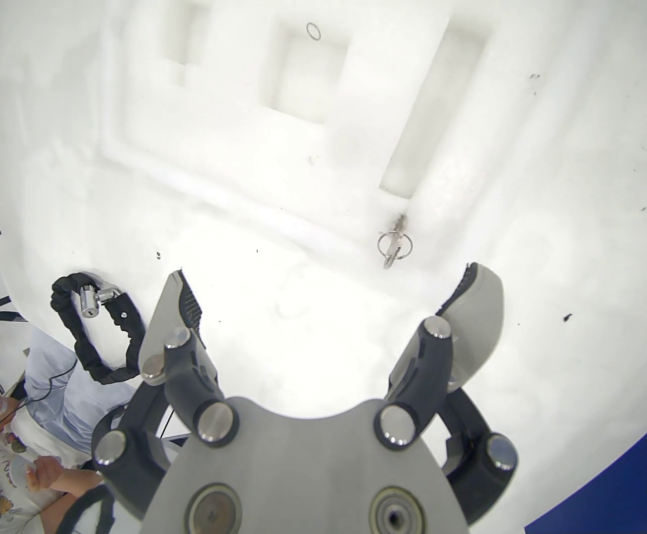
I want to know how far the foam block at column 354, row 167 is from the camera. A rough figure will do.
The camera is 156 millimetres from the foam block at column 354, row 167.
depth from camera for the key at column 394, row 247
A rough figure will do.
Looks like 171 millimetres.
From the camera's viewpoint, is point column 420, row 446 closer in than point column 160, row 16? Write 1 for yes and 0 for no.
1
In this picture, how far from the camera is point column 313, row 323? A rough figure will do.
I'd estimate 250 millimetres.
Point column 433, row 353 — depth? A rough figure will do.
73 millimetres or so.
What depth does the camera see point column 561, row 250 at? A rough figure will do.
Around 162 millimetres.
